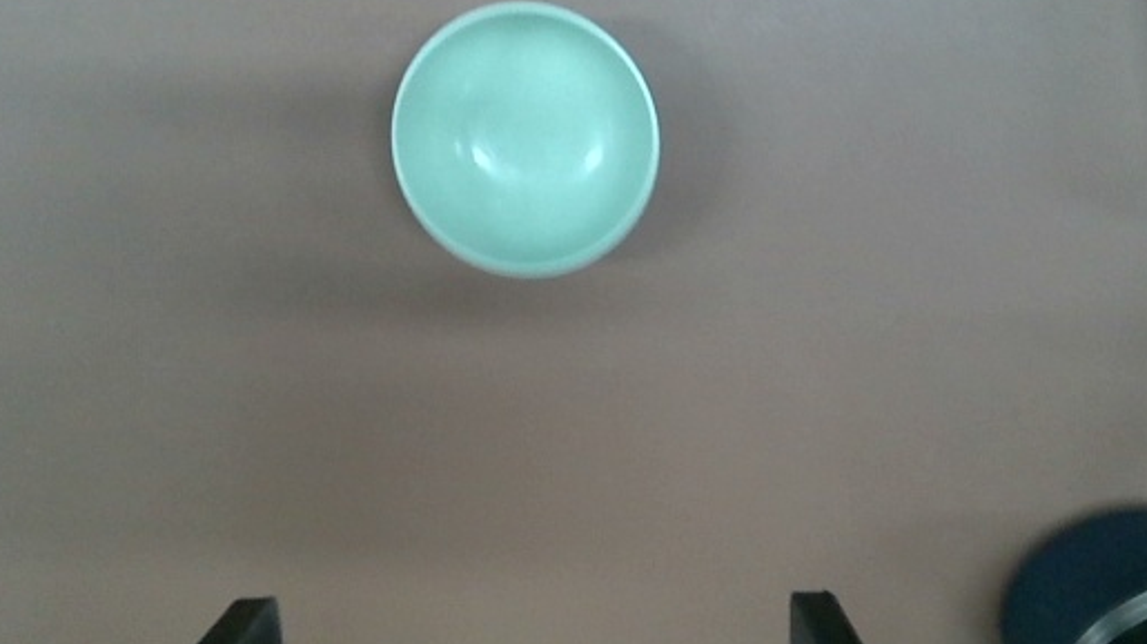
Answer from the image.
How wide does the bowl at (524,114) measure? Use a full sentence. The bowl at (524,114) is approximately 0.140 m in width.
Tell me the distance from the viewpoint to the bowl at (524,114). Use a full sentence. The distance between the camera and the bowl at (524,114) comes out to 0.475 m.
